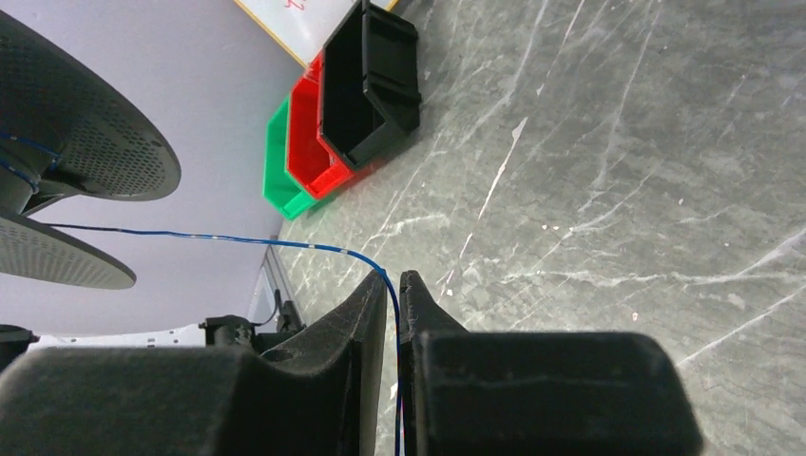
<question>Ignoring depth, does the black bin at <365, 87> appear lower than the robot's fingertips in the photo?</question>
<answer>No.</answer>
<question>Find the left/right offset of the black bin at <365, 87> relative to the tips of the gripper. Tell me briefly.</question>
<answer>About 0.04 m left.</answer>
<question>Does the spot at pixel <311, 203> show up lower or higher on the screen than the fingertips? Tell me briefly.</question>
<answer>The spot at pixel <311, 203> is higher in the image.</answer>
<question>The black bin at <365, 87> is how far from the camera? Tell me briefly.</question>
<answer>0.44 m.</answer>
